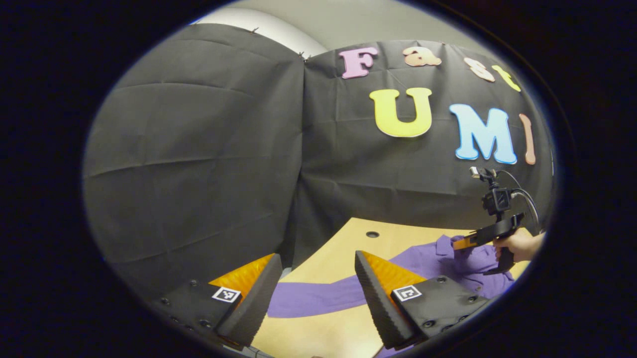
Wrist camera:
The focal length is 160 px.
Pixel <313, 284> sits 34.8 cm from the camera.
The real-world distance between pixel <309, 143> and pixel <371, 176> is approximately 52.8 cm.
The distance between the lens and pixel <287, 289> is 31.9 cm.
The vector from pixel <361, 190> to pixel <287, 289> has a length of 72.8 cm.
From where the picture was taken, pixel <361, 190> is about 91.1 cm away.
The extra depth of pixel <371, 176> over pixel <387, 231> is 22.2 cm.
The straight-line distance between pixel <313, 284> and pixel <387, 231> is 44.9 cm.
